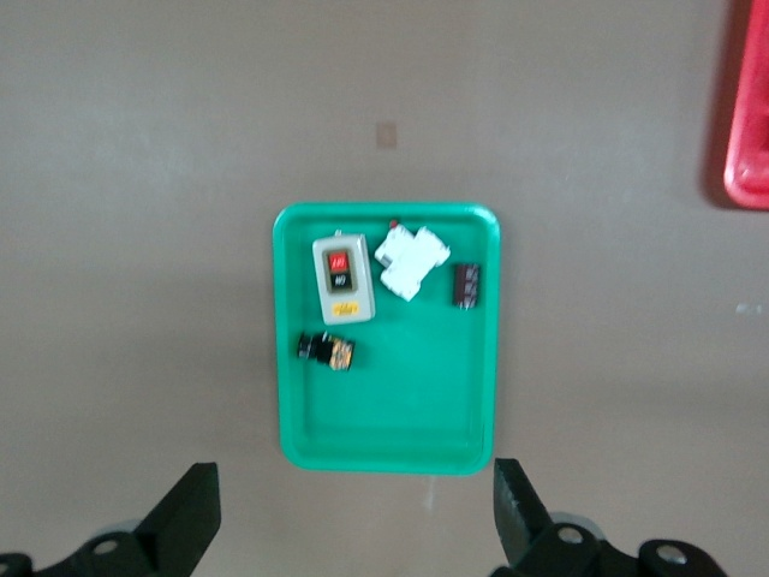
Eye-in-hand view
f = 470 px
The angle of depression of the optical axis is 80 degrees.
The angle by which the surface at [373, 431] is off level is 1 degree.
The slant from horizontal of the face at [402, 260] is 5 degrees.
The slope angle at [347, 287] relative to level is 2 degrees.
